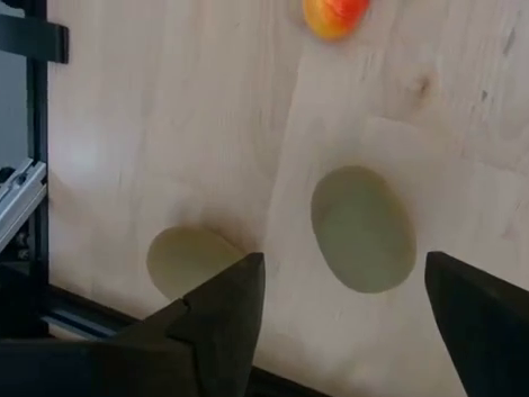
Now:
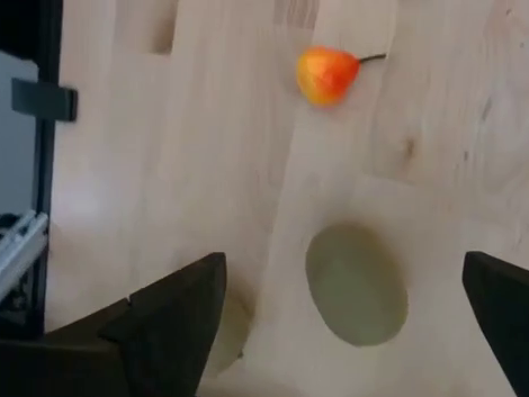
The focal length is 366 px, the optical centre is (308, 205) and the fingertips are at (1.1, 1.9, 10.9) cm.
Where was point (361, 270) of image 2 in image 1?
[368, 216]
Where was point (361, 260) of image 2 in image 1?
[369, 205]
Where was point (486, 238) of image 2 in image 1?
[498, 186]
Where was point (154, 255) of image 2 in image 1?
[155, 204]
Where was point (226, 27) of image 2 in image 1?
out of view
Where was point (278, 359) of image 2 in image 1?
[282, 308]
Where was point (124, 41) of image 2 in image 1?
out of view
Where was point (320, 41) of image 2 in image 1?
out of view
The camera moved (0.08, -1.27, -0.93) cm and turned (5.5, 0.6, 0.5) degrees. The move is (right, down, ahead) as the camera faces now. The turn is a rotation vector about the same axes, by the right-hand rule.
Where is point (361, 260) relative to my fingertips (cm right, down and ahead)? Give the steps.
Match in image 1: (369, 205)
Lens distortion: small
Corrected for the turn = (369, 205) rotated by (-5.5, -0.6, -0.5) degrees = (365, 240)
Disparity in y = 240 − 260 = -20 px
Pixels from centre = 240 − 205 = 35 px
Depth = (focal length × move down − pixels from centre × move ahead) / disparity = (366 × (-1.27) − 35 × (-0.93)) / (-20) = (-464.82 − (-32.55)) / (-20) = -432.27 / (-20) = 21.6 cm
Right of the camera = (x − centre x) × depth / focal length = (361 − 308) × 21.6 / 366 = 3.1 cm
Down from the camera = (y − centre y) × depth / focal length = (260 − 205) × 21.6 / 366 = 3.2 cm
Offset = (right, down, depth) − fingertips = (3.1, 3.2, 21.6) − (1.1, 1.9, 10.9) = (2.0, 1.3, 10.7) cm
Would the fingertips close on that exact spot? no
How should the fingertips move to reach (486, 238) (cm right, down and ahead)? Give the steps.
Match in image 1: (498, 186)
Lens distortion: small, but the point shifts too little to triangulate reliably
Depth by eye ≈ 21.8 cm
Right of the camera = (x − centre x) × depth / focal length = (486 − 308) × 21.8 / 366 = 10.6 cm
Down from the camera = (y − centre y) × depth / focal length = (238 − 205) × 21.8 / 366 = 2.0 cm
Offset = (right, down, depth) − fingertips = (10.6, 2.0, 21.8) − (1.1, 1.9, 10.9) = (9.5, 0.1, 10.9) cm
Would the fingertips close on that exact spot? no
